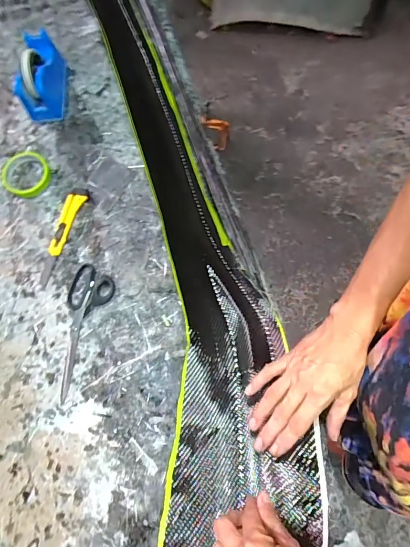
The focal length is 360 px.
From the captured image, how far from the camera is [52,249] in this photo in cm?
69.3

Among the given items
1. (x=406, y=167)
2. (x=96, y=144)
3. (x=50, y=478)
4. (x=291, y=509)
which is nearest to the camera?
(x=291, y=509)

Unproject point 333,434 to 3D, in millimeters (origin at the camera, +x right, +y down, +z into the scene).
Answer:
(151, 188, 416)

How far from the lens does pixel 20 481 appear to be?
1.874 ft

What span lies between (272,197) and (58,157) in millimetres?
1052

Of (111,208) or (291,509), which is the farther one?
(111,208)

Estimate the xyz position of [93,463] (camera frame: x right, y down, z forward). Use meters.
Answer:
(-0.182, 0.309, 0.579)

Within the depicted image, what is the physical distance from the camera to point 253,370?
1.661 feet

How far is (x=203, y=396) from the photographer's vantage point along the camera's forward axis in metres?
0.50

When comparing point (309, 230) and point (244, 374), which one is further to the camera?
point (309, 230)

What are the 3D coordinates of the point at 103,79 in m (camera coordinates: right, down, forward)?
(-0.232, -0.443, 0.829)

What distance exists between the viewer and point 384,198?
1.58 metres

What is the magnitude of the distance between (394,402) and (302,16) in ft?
6.92

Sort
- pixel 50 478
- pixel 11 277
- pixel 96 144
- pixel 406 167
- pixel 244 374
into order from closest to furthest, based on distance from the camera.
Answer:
pixel 244 374 < pixel 50 478 < pixel 11 277 < pixel 96 144 < pixel 406 167

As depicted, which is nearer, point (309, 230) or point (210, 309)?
point (210, 309)

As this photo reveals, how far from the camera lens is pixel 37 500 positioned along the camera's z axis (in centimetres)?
55.9

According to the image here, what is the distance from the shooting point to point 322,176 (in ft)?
5.48

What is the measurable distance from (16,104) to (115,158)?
265 millimetres

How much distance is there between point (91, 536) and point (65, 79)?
0.88m

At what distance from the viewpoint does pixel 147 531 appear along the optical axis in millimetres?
549

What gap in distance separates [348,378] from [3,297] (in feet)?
1.99

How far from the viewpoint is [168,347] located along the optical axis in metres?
0.64

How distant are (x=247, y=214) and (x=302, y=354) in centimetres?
121.2
